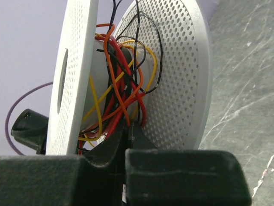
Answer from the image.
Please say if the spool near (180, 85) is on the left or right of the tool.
Right.

